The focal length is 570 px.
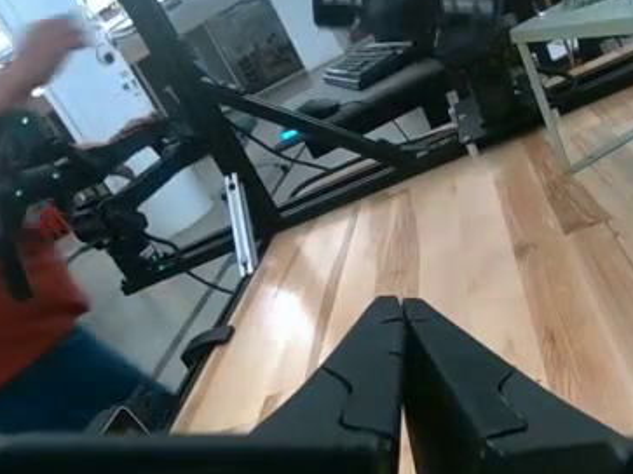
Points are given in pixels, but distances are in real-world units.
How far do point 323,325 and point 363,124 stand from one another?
618 millimetres

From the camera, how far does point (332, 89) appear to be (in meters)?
1.334

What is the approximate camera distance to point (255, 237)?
0.824 metres

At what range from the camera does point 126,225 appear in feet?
2.985

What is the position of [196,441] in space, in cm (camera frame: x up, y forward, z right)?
(-1.3, 3.6, -0.8)

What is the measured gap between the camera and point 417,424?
8.8 cm

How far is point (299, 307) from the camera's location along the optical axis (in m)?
0.587

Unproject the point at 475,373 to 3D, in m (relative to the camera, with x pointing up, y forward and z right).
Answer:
(-0.018, 0.073, 0.021)

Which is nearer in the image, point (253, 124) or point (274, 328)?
point (274, 328)

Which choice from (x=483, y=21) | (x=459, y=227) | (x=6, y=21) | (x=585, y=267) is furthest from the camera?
(x=6, y=21)

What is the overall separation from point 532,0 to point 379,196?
1.835ft

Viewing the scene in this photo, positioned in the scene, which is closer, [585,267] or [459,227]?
[585,267]

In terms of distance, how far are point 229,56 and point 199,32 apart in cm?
28.0

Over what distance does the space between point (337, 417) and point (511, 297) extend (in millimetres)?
387

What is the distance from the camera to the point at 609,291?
36.9cm

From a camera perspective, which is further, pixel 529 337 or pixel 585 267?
pixel 585 267

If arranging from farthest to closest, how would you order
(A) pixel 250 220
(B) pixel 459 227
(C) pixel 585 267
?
1. (A) pixel 250 220
2. (B) pixel 459 227
3. (C) pixel 585 267

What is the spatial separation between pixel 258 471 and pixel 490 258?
1.556 ft

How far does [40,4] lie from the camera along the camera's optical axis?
400.4 cm

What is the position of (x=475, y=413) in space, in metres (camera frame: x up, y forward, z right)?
(-0.020, 0.063, 0.018)

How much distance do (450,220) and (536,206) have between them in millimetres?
95

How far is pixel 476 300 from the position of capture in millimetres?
439

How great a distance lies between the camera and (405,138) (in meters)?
1.023
